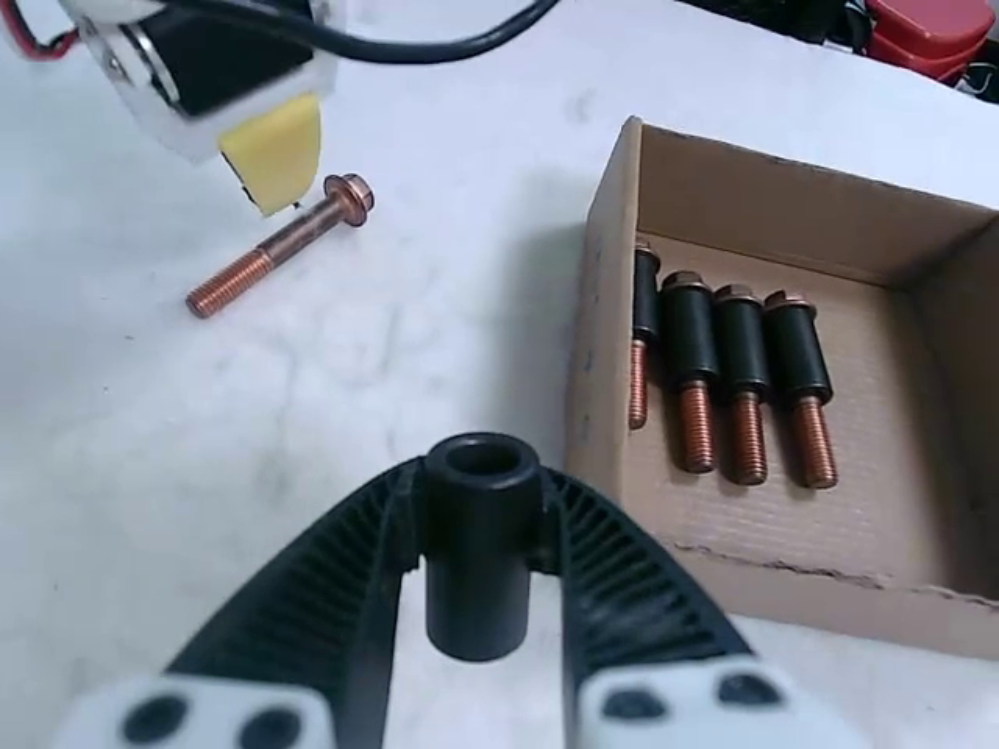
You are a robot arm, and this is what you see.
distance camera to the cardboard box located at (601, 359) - 21cm
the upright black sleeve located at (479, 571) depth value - 12cm
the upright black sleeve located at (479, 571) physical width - 2cm
